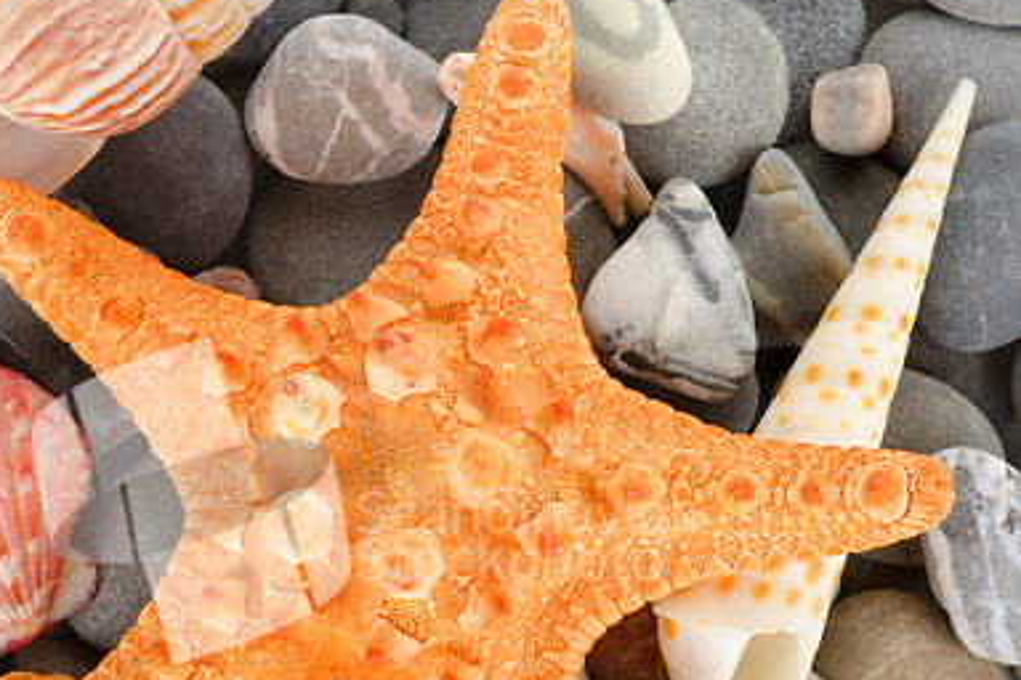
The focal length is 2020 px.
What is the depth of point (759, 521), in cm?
25.5
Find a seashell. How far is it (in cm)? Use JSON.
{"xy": [817, 405], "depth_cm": 28.0}
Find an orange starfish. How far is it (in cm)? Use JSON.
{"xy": [432, 506], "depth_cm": 25.8}
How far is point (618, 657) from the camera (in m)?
0.297
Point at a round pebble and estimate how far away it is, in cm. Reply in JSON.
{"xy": [344, 102], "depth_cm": 29.1}
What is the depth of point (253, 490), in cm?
26.4
